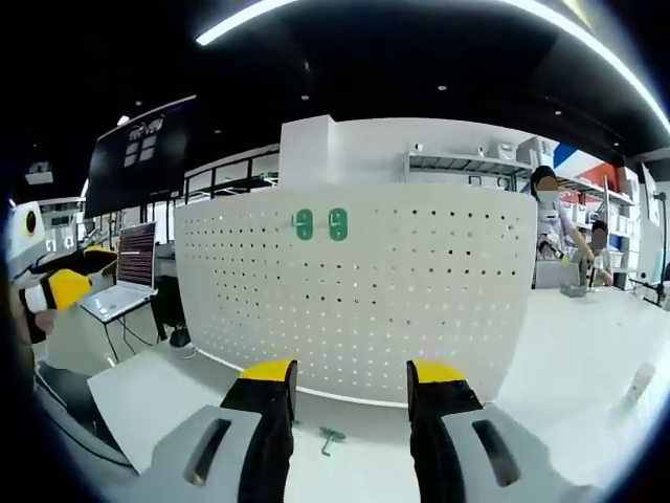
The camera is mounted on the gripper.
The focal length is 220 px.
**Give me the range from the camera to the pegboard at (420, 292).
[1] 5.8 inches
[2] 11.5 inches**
[2] 11.5 inches

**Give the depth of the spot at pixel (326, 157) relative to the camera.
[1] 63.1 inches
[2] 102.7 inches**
[2] 102.7 inches

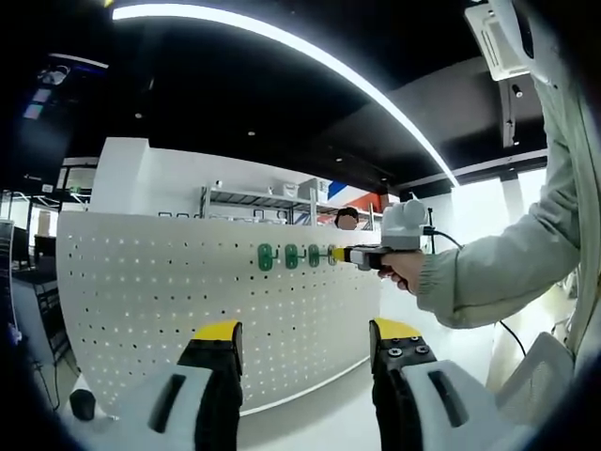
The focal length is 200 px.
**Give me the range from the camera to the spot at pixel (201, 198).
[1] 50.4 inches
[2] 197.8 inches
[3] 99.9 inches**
[3] 99.9 inches

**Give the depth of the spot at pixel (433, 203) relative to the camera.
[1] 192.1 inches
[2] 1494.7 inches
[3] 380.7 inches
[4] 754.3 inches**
[1] 192.1 inches

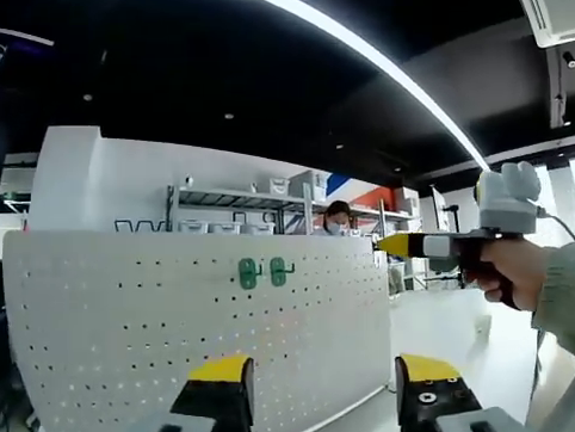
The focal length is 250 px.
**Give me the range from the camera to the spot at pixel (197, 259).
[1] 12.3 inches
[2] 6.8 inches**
[1] 12.3 inches

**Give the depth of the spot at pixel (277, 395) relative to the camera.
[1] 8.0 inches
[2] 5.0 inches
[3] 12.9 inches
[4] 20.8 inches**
[3] 12.9 inches

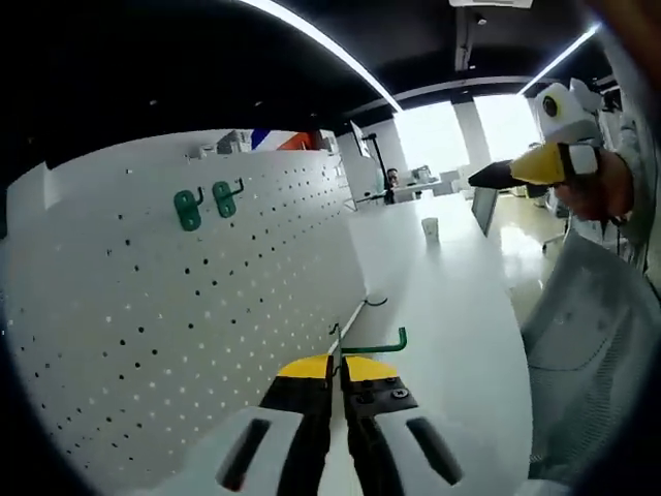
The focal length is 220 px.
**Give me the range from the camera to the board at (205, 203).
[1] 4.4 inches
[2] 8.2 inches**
[2] 8.2 inches

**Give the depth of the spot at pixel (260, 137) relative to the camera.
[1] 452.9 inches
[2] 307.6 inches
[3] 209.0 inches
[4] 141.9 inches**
[4] 141.9 inches

